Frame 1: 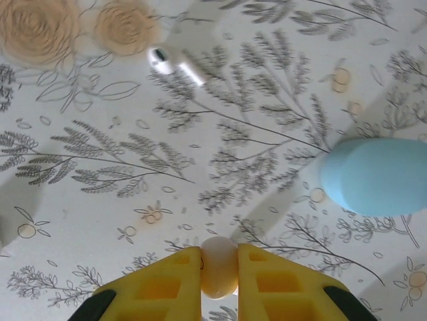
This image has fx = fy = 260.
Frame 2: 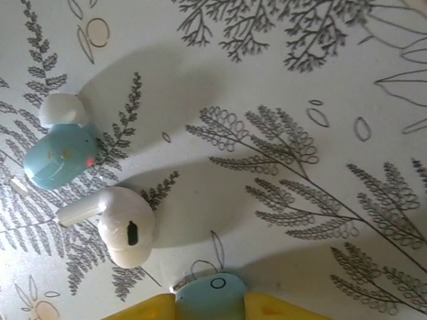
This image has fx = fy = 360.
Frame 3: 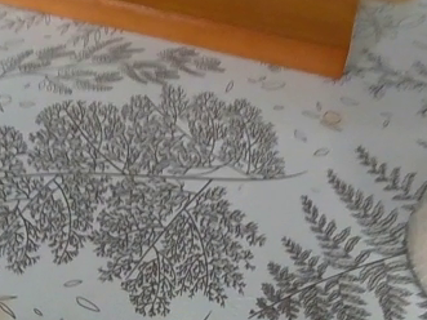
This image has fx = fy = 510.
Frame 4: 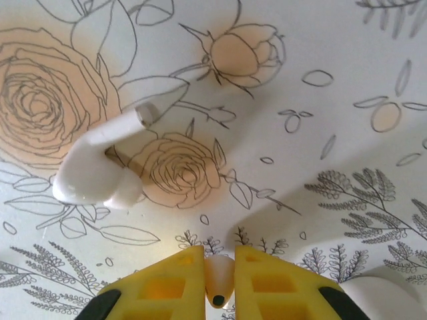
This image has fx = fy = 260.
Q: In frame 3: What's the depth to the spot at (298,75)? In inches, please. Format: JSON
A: {"value_in": 9.7}
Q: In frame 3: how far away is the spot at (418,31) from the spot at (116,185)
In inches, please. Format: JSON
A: {"value_in": 7.2}
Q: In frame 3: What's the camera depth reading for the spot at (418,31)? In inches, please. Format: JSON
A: {"value_in": 10.7}
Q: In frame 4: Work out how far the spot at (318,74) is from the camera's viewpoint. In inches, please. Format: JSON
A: {"value_in": 2.8}
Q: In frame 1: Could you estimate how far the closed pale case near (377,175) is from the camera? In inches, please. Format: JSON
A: {"value_in": 5.1}
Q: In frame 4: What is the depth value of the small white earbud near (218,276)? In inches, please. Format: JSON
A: {"value_in": 3.5}
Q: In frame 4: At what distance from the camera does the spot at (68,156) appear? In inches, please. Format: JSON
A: {"value_in": 2.8}
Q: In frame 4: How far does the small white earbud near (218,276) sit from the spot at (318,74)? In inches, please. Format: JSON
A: {"value_in": 2.8}
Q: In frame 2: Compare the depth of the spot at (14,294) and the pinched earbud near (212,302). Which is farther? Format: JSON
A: {"value": "spot at (14,294)"}
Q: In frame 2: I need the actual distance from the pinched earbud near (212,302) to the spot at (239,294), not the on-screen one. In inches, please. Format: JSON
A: {"value_in": 0.3}
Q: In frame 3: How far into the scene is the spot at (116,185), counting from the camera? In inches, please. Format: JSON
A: {"value_in": 7.9}
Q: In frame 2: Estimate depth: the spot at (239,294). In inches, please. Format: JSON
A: {"value_in": 3.7}
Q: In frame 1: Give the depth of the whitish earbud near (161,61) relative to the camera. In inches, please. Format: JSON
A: {"value_in": 4.7}
